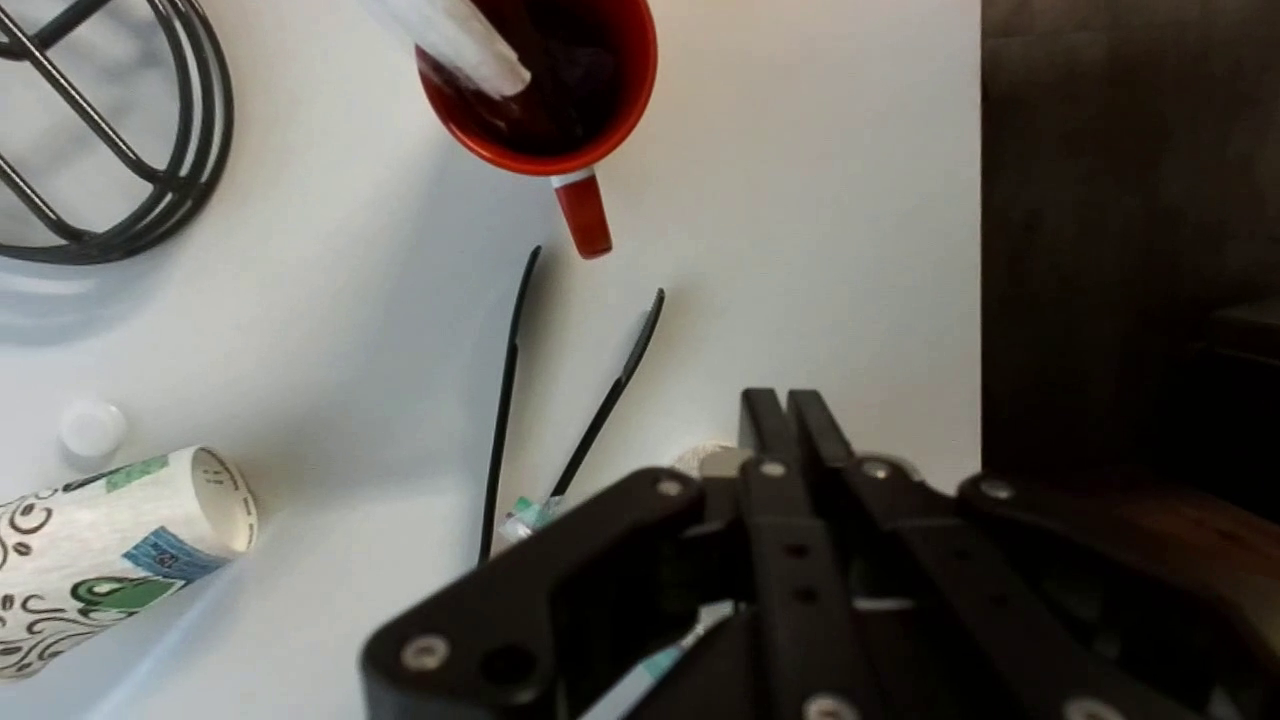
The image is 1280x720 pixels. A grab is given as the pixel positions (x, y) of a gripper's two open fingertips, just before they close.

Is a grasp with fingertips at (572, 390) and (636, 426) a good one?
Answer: Yes

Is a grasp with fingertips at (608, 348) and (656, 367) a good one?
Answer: Yes

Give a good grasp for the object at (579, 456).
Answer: [[587, 386], [632, 408]]

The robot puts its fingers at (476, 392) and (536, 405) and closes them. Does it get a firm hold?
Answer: Yes

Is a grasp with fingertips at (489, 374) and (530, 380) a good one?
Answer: Yes

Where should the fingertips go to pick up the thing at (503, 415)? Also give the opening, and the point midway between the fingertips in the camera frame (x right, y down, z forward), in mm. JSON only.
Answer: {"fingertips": [[480, 394], [532, 403]], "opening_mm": 28, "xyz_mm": [-75, 19, 400]}

